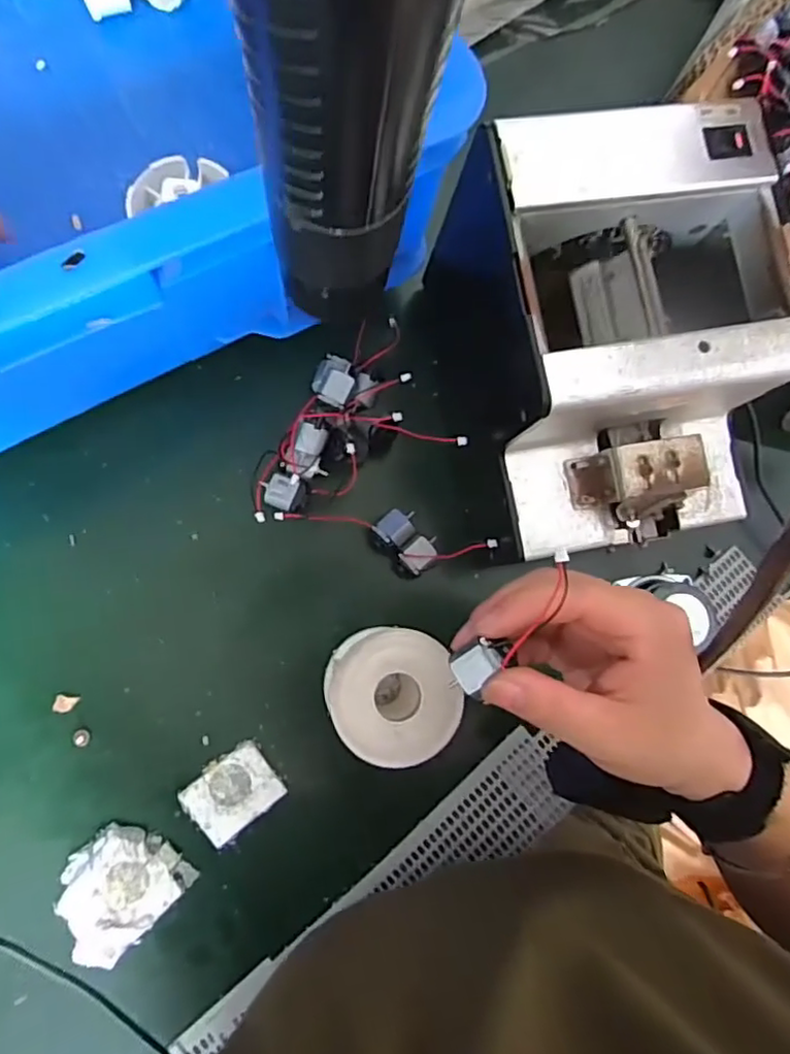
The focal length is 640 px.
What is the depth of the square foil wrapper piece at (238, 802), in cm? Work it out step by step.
Opposite edges: (194, 822), (267, 761)
Actual span ≈ 5.2 cm
Span in the image = √((267 - 194)² + (822 - 761)²) = 95 px
Depth = focal length · actual span / span in the image = 640 · 5.2 / 95 = 35.0 cm
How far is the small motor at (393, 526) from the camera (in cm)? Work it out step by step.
Opposite edges: (412, 512), (382, 542)
Actual span ≈ 2.5 cm
Span in the image = √((412 - 382)² + (542 - 512)²) = 42 px
Depth = focal length · actual span / span in the image = 640 · 2.5 / 42 = 38.1 cm
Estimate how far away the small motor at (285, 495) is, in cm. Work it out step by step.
Opposite edges: (263, 492), (307, 492)
Actual span ≈ 2.6 cm
Span in the image = 307 - 263 = 44 px
Depth = focal length · actual span / span in the image = 640 · 2.6 / 44 = 37.8 cm
